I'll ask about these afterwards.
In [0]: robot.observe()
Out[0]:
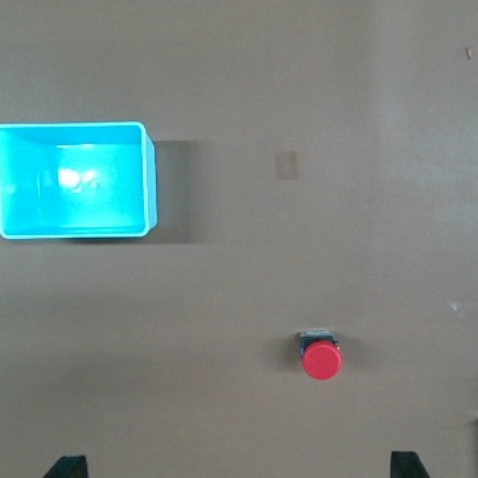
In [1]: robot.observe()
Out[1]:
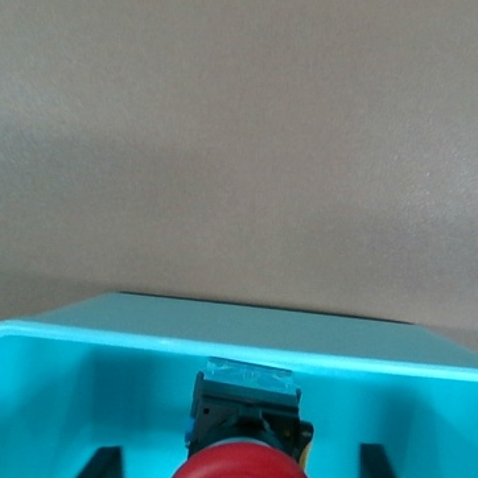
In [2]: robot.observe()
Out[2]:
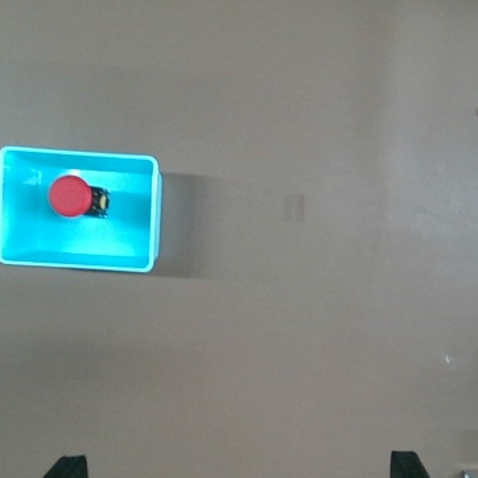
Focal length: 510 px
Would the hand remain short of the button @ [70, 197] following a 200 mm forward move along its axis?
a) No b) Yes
b) Yes
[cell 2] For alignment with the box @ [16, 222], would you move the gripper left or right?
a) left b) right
a) left
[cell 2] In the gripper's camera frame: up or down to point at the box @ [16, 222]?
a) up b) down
a) up
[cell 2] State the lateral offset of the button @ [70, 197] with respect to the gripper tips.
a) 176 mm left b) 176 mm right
a) 176 mm left
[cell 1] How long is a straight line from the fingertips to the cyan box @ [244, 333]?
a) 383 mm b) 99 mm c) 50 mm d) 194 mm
c) 50 mm
